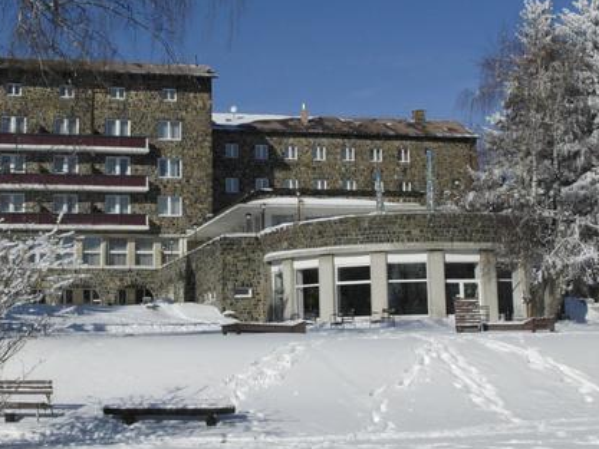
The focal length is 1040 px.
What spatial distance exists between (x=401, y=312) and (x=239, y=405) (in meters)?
19.2

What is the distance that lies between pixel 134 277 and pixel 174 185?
5.69 meters

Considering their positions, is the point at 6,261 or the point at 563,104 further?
the point at 563,104

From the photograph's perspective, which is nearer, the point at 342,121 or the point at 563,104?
the point at 563,104

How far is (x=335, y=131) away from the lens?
6283cm

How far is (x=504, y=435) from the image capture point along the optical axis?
1403 centimetres

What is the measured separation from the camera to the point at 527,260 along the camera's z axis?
35.4 metres

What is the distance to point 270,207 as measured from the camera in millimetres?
47718

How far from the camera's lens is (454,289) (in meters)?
35.7

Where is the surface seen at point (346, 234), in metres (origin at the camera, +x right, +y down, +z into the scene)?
(1.63, 0.33, 36.42)

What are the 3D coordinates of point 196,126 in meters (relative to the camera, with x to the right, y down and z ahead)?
(-5.66, -5.34, 56.25)

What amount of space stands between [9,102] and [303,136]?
18.2 meters

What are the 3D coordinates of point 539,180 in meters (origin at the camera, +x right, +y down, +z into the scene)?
(8.22, -1.56, 36.12)

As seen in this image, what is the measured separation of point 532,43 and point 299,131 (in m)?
27.8

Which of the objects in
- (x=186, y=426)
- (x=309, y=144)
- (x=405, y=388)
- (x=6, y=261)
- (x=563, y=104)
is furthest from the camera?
(x=309, y=144)

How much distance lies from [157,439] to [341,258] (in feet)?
79.7

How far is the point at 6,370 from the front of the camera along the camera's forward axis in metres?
20.1

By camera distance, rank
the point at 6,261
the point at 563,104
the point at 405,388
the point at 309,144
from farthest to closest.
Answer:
the point at 309,144
the point at 563,104
the point at 405,388
the point at 6,261

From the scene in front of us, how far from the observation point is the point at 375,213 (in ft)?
121

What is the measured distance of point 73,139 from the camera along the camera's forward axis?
52.7 meters

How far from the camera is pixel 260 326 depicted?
27.6 metres

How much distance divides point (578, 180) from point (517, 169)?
200cm

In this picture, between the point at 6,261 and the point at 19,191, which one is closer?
the point at 6,261
